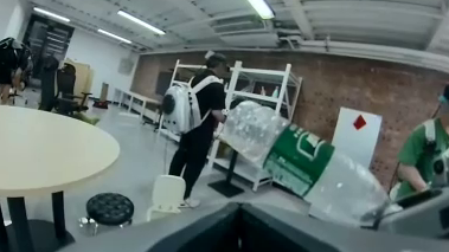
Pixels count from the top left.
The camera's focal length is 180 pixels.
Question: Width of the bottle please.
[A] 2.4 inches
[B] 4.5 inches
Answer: A

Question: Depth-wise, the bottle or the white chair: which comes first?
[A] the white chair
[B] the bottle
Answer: B

